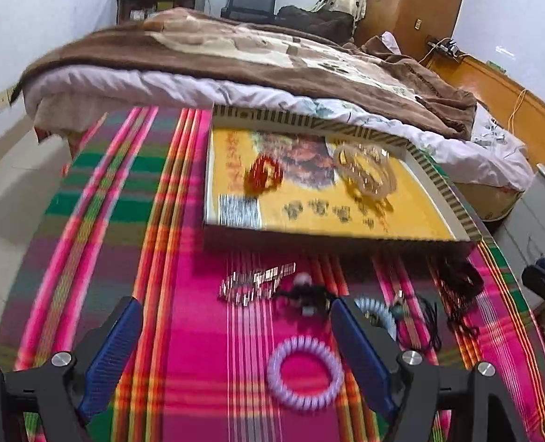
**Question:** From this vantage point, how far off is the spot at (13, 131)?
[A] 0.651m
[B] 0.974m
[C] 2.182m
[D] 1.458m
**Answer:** B

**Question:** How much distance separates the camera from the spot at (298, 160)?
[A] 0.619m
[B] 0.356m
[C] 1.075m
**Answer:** B

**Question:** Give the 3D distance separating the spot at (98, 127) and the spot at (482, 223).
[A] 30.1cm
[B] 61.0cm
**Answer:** B

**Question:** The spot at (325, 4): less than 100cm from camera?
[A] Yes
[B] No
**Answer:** B

